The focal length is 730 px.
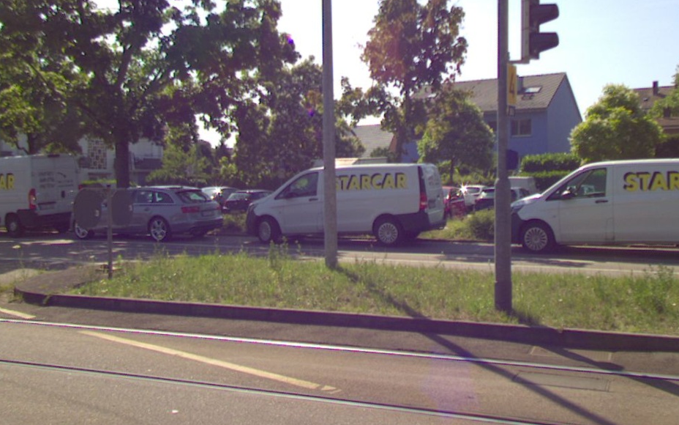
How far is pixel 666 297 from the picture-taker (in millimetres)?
7226

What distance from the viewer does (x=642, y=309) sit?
23.5ft

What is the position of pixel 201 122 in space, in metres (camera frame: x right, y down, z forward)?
(-4.68, -2.97, 24.52)

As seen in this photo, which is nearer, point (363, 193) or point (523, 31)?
point (523, 31)

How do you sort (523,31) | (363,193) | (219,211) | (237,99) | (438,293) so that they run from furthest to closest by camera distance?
(237,99), (219,211), (363,193), (438,293), (523,31)

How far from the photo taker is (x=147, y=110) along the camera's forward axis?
962 inches

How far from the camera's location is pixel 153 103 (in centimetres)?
2481

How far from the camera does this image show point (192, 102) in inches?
951

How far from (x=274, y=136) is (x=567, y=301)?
39531 millimetres

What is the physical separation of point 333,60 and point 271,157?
3719 cm

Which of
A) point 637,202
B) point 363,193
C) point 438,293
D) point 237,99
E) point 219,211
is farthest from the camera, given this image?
point 237,99

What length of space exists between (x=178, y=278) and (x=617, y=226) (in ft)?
30.1

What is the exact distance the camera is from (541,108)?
2117 inches

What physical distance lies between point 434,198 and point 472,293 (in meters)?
9.42

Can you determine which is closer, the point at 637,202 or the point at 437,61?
the point at 637,202

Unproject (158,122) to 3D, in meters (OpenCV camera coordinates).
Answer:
(-6.39, -3.10, 25.54)

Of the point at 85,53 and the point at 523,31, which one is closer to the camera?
the point at 523,31

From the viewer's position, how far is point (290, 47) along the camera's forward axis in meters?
23.4

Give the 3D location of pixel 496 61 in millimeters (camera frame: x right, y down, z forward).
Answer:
(1537, -1435, 7124)

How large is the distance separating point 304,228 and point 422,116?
4449 millimetres

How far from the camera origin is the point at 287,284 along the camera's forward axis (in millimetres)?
8888

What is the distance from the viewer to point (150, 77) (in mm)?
26506

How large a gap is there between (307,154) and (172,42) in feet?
98.4
